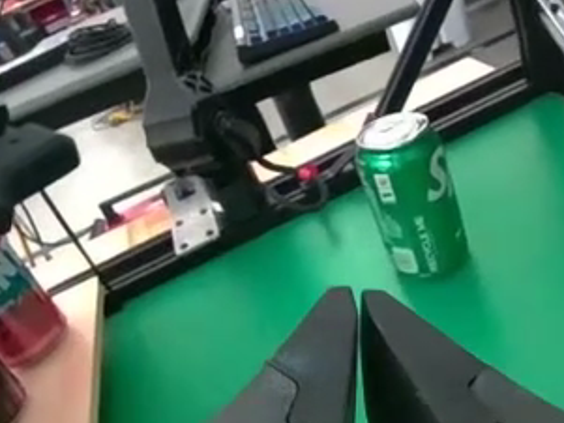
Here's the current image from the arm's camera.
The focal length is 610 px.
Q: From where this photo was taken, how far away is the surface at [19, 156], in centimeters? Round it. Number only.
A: 38
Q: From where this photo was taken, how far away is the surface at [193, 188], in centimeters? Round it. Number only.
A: 75
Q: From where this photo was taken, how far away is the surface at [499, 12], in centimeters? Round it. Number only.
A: 303
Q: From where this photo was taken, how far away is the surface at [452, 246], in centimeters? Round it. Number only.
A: 47
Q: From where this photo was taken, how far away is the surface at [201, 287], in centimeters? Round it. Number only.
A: 60
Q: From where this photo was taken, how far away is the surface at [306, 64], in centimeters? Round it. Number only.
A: 90
